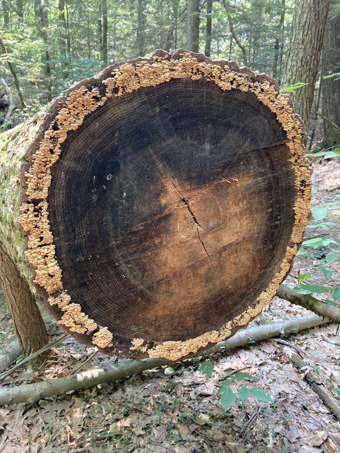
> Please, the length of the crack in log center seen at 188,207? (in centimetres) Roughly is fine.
30 cm
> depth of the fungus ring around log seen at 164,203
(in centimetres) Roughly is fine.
77 cm
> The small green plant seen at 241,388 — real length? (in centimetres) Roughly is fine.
19 cm
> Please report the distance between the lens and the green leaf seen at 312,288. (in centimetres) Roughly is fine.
96 cm
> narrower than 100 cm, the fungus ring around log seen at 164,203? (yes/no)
yes
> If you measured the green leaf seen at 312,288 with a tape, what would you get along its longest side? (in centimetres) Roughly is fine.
9 cm
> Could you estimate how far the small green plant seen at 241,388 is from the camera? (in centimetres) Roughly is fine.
95 cm
